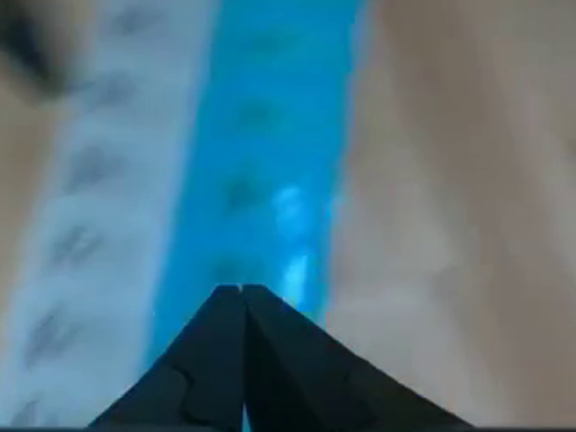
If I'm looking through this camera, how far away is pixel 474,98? Pixel 474,98 sits about 221 mm away.
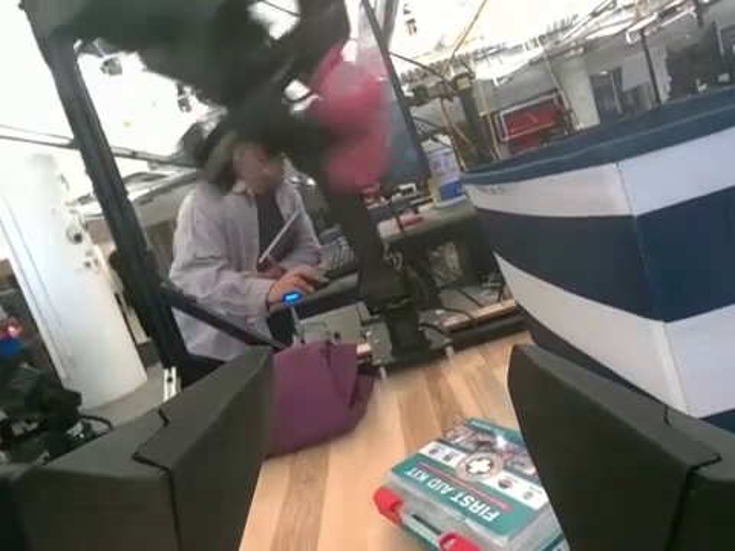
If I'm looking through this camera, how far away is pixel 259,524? Pixel 259,524 sits about 483 mm away.
